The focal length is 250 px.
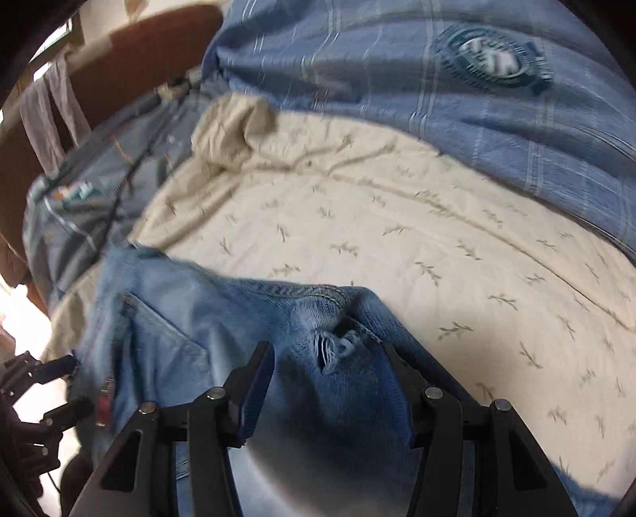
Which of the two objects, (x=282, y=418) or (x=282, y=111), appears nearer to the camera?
(x=282, y=418)

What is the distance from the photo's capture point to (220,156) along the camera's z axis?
0.883ft

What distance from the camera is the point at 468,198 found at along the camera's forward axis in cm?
21.1

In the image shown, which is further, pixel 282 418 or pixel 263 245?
pixel 263 245

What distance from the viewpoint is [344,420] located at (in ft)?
0.347

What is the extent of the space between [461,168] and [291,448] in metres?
0.314

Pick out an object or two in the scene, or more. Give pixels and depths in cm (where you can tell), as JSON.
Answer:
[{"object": "frayed rip", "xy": [334, 346]}, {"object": "jeans", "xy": [223, 318], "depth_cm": 13.1}, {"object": "cream sheet", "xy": [397, 222], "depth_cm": 21.1}]

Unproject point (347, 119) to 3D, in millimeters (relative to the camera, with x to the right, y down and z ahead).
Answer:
(35, -230, 292)

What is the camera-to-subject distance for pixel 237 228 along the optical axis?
241mm

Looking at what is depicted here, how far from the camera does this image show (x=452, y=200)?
21.5cm

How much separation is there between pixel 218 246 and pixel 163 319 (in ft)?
0.369

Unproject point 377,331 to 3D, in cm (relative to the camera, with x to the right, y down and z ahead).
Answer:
(3.1, 2.9, 13.5)

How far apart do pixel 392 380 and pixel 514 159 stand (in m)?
0.285

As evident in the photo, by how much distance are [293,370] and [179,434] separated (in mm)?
68

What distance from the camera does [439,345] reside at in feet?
0.464

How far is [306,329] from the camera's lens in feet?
0.419

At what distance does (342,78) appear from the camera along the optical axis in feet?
0.802

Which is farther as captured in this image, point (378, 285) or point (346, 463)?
point (378, 285)
